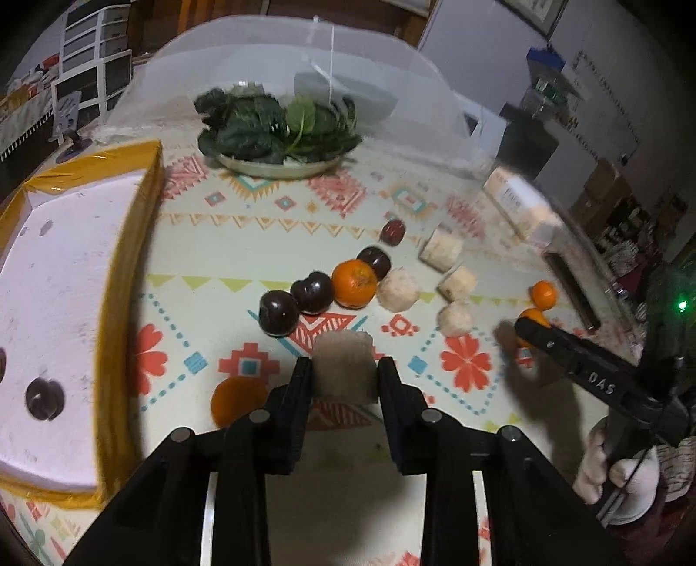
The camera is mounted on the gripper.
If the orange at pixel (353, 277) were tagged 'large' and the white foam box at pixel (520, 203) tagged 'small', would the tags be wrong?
yes
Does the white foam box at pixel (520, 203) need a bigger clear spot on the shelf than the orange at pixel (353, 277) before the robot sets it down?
yes
